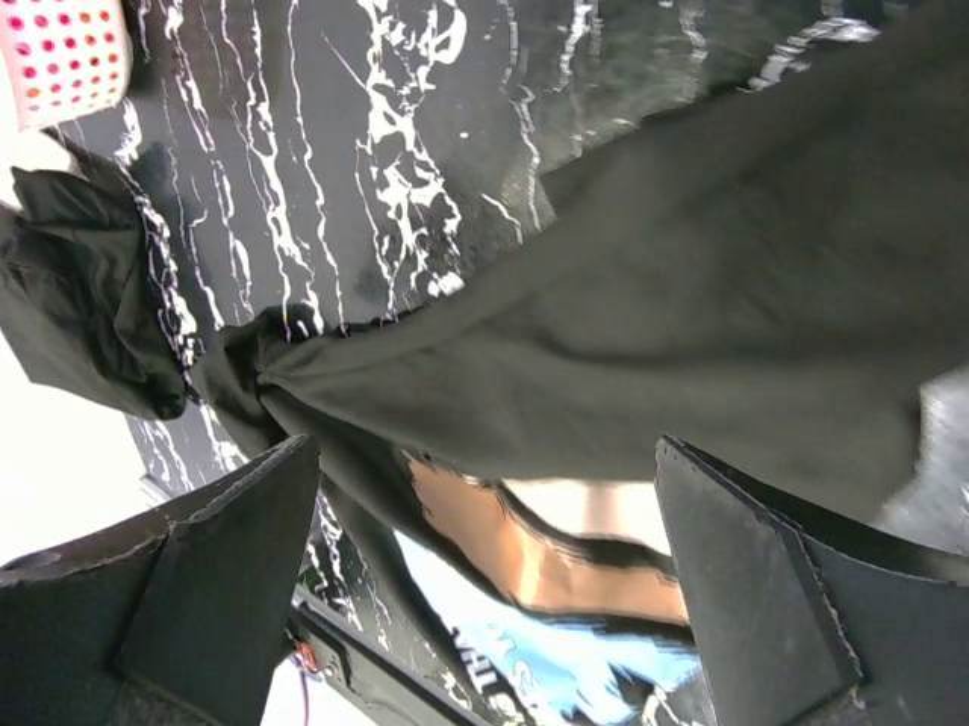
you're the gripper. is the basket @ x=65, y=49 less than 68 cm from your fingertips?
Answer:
Yes
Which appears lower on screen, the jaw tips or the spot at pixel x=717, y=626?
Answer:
The spot at pixel x=717, y=626
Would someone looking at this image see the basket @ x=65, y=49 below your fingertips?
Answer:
No
